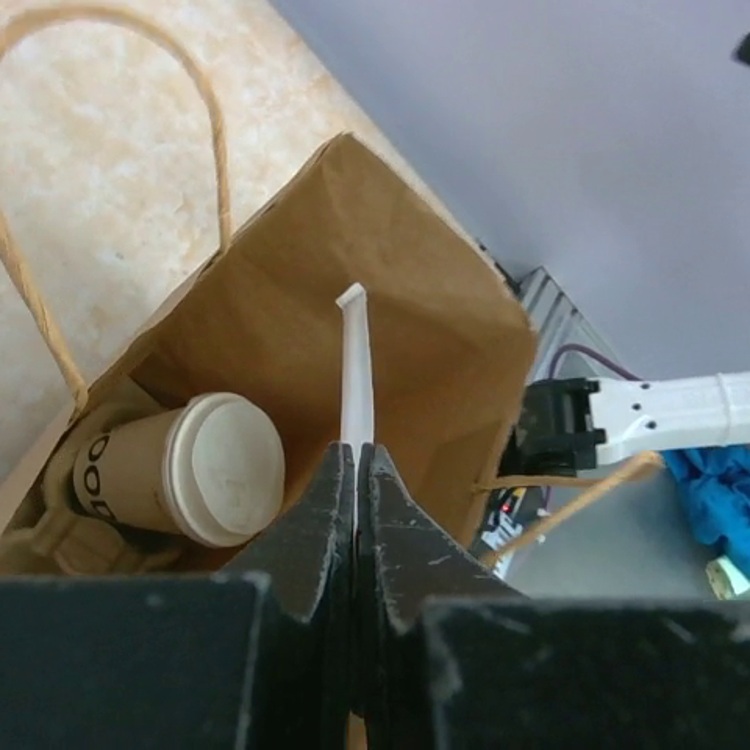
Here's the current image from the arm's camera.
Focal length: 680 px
| measured fingertip distance to the brown paper bag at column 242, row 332 | 26.3 cm |
| fingertips to the cup at column 178, row 475 | 23.3 cm |
